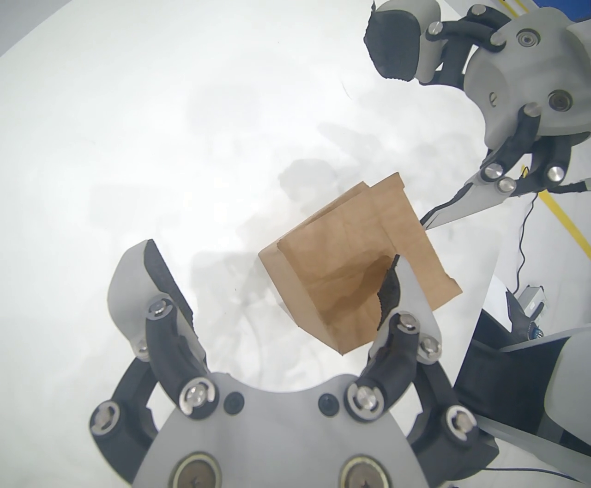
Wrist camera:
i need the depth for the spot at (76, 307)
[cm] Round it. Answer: 16
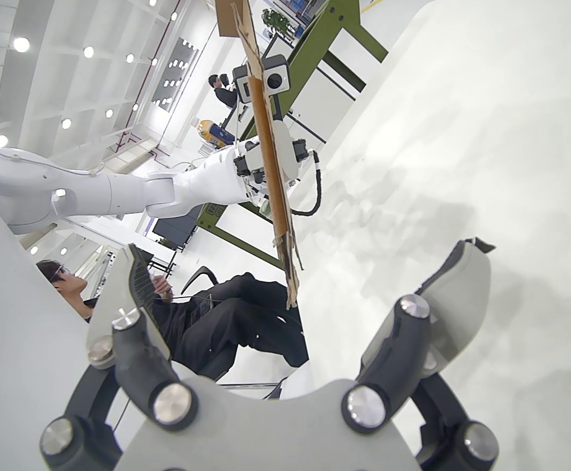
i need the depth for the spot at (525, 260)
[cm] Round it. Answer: 20
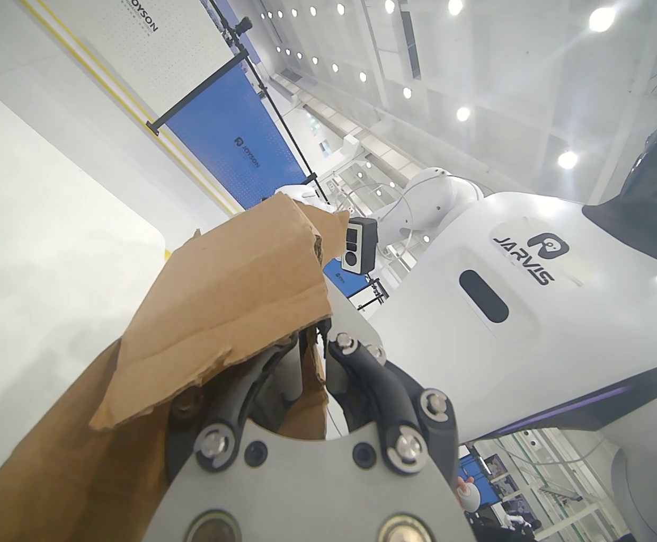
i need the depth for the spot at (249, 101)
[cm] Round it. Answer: 247
